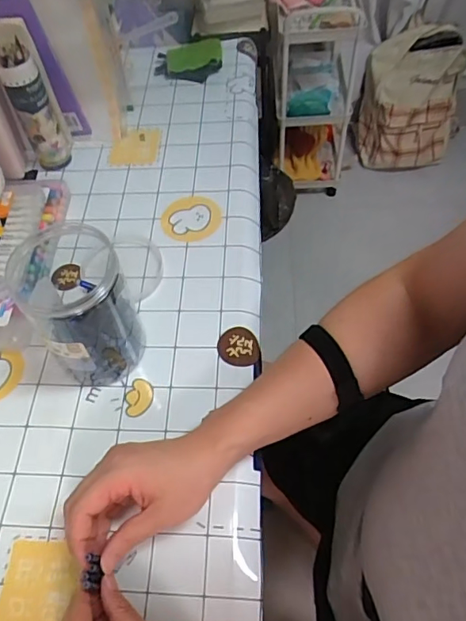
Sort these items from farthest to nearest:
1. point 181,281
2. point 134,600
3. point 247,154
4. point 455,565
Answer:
1. point 247,154
2. point 181,281
3. point 134,600
4. point 455,565

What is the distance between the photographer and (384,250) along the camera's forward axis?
1.88 meters

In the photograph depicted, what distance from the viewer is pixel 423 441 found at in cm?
38.8

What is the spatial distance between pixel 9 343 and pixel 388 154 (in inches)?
61.86

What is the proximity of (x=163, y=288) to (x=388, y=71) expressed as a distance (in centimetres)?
146.1

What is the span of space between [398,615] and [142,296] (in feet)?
1.34

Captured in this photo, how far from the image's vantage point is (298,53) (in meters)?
1.77

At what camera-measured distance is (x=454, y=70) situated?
1652 mm

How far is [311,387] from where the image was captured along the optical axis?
456 millimetres

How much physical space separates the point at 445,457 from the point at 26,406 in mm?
411

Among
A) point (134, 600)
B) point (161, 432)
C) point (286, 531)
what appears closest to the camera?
point (134, 600)

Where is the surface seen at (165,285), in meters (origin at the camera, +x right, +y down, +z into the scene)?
(-0.084, -0.031, 0.618)

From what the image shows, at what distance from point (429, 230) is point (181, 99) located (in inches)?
51.25

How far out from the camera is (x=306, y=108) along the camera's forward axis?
1553mm

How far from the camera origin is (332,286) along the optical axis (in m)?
1.84

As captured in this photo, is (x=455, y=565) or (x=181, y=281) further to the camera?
(x=181, y=281)

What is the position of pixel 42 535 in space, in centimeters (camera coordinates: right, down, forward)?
(-17.8, 20.9, 45.6)

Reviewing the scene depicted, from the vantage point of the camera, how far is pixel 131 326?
1.904ft

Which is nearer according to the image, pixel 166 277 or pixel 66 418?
pixel 66 418

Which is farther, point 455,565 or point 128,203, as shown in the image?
point 128,203

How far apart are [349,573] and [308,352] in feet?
0.69

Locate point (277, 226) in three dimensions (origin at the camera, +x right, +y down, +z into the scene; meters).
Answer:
(0.084, -0.161, 0.975)

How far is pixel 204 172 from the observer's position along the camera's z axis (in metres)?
0.73
